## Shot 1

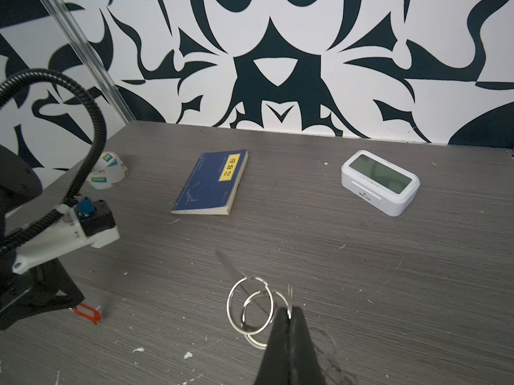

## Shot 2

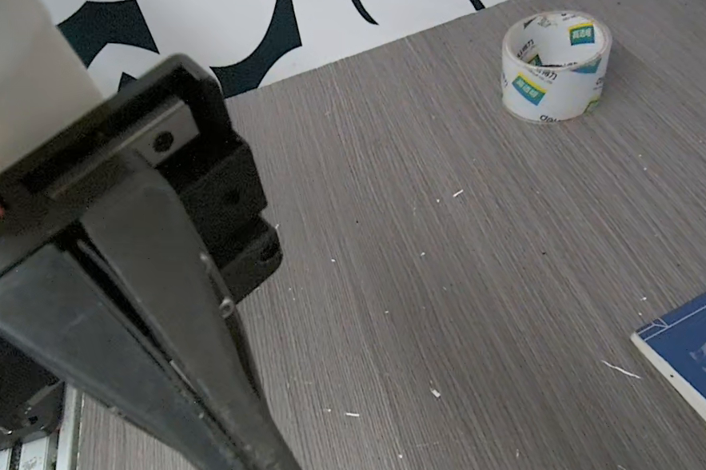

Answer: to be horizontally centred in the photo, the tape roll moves left.
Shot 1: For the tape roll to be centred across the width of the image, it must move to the right.
